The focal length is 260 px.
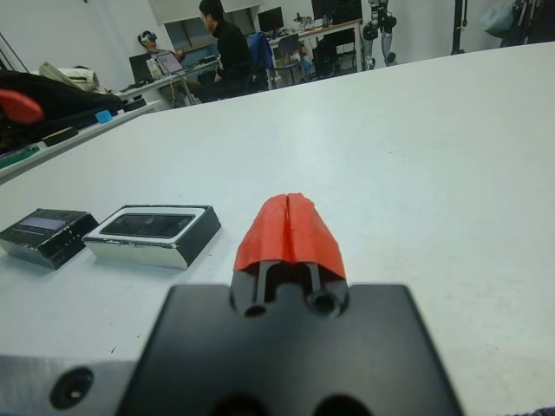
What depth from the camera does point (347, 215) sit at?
0.187m

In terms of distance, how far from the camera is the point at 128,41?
9.393 feet

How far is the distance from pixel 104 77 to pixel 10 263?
332.6cm

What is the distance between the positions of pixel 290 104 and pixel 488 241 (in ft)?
1.431

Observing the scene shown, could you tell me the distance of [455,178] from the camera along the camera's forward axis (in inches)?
7.50

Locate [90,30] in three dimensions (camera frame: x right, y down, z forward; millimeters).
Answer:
(-1975, -1962, 2542)

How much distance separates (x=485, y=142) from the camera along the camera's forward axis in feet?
0.722

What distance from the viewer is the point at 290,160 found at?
0.289 m

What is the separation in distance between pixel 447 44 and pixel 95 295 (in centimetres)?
327.8

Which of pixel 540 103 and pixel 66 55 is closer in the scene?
pixel 540 103

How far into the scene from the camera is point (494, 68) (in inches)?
14.59

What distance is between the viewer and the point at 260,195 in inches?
9.54

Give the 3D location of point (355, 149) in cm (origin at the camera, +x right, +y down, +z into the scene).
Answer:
(7.3, -7.9, 27.1)

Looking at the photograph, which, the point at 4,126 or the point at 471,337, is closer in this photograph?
the point at 471,337

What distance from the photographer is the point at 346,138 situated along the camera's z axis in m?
0.299

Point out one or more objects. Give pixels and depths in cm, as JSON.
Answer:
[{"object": "box", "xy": [155, 234], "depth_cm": 19.3}]

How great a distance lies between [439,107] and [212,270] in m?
0.316

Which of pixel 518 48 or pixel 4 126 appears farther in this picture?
pixel 4 126
